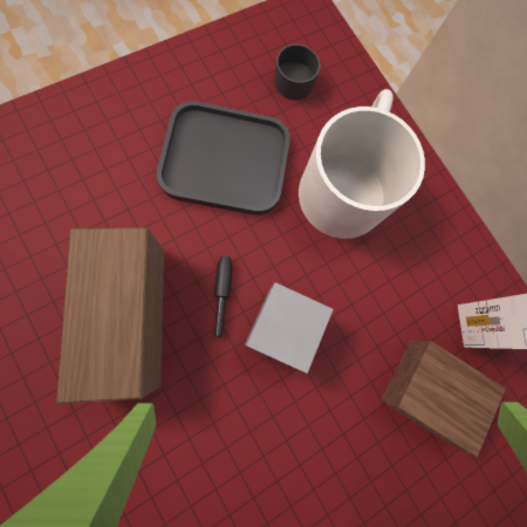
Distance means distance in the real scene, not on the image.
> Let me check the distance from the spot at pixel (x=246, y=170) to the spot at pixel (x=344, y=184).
About 8.5 cm.
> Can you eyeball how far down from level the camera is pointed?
About 78°.
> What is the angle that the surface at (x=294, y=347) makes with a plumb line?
About 90°.
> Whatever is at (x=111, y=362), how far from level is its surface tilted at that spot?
About 0°.
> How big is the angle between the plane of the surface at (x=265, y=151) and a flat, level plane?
About 0°.
